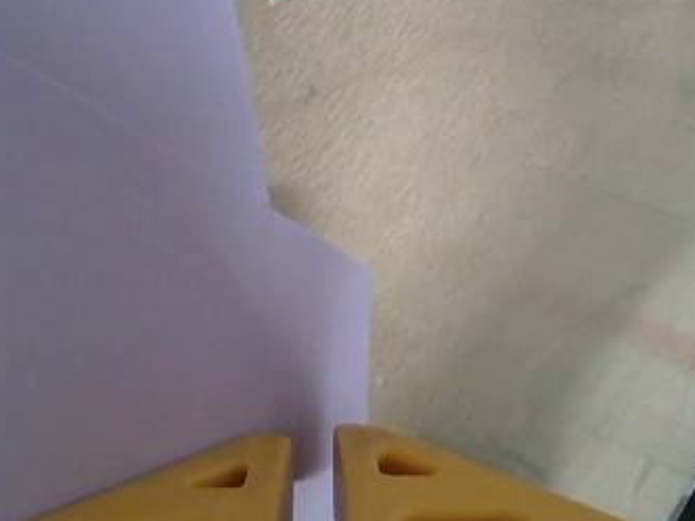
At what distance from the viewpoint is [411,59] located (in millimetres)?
100

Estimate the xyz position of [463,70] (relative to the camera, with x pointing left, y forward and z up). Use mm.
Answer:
(-16, 112, 26)

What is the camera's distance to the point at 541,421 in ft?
0.65

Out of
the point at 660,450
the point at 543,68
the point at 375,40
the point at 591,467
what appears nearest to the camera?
the point at 375,40

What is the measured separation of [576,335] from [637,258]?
0.123 ft

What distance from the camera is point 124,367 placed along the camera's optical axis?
0.08m

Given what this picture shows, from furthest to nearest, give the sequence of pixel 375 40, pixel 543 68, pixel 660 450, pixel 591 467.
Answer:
1. pixel 660 450
2. pixel 591 467
3. pixel 543 68
4. pixel 375 40

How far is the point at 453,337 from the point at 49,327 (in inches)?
3.17

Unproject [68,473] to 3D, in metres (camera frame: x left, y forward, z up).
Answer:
(0.025, 0.074, -0.019)

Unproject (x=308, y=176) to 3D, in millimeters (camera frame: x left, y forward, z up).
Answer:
(4, 91, 9)

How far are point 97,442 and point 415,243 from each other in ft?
0.18

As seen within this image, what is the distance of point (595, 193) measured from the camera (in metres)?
0.18

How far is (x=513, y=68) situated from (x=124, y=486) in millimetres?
82

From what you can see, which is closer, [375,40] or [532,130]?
[375,40]

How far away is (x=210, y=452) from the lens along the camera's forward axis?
86mm

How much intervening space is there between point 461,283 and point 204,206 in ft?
0.21

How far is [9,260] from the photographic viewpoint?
67 millimetres

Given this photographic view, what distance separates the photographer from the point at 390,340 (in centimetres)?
12.1

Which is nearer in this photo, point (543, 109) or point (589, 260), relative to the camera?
point (543, 109)

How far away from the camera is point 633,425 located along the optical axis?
29.1 cm

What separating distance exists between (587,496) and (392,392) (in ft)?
0.53

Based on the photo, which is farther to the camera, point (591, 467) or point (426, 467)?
point (591, 467)

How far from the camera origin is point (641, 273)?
23.1 centimetres
